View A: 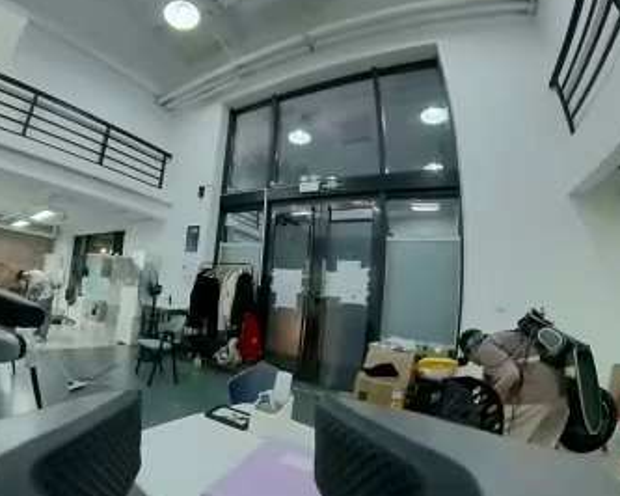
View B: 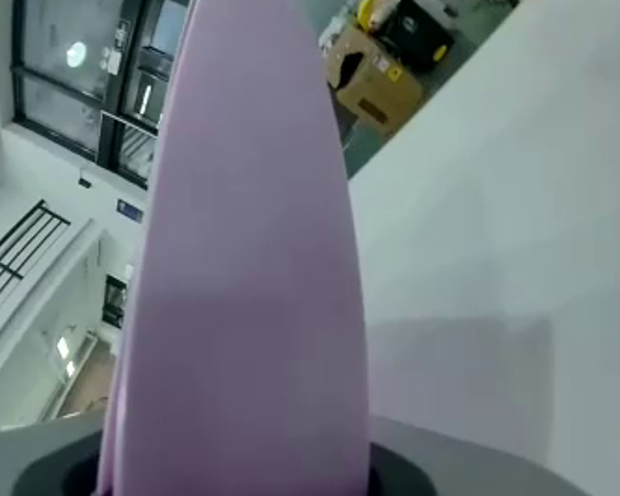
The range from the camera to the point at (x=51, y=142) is 9.4 ft.
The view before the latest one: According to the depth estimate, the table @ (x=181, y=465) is 1.7 ft from the camera.
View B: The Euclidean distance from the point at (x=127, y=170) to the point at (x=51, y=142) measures 4.4 ft.
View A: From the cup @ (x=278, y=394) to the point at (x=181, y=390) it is 7.7 ft.
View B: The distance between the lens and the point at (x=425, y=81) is 6.7 ft.
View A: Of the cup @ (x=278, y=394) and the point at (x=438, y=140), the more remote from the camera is the point at (x=438, y=140).
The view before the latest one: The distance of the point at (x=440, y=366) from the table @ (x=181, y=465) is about 8.5 ft.
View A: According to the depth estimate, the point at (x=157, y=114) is 15.2 ft from the camera.
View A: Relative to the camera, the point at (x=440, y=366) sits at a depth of 8.3 ft.
